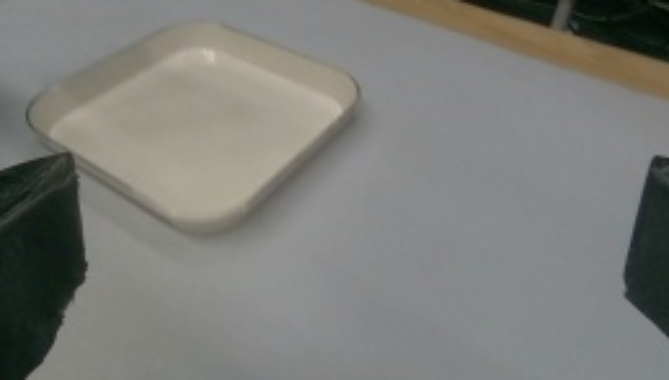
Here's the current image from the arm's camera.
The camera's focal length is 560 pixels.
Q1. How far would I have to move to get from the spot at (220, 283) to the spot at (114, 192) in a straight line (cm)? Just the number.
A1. 8.0

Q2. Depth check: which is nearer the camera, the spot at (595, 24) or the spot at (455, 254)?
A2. spot at (455, 254)

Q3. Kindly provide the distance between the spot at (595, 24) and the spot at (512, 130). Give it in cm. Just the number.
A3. 172.1

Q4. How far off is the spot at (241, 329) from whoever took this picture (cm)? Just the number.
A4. 23.1

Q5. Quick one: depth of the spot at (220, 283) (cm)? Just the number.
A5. 24.7

